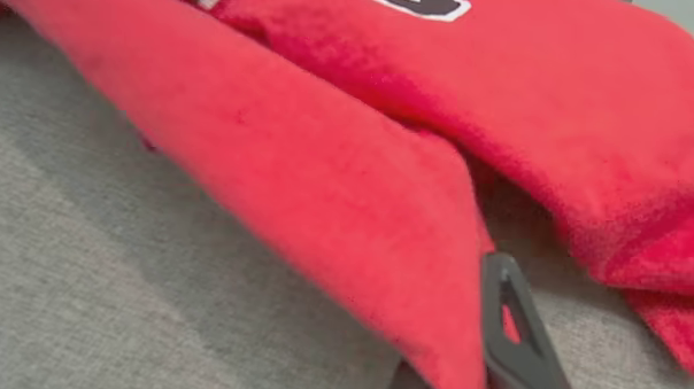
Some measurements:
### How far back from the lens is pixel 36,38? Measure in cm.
Roughly 22.9cm.

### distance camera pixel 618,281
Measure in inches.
I'd estimate 5.3in.

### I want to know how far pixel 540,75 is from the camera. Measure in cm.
Approximately 15.4cm.

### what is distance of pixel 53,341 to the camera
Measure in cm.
14.4cm from the camera.

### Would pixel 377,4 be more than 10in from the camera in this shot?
no

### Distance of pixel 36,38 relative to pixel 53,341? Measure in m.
Just about 0.132m.

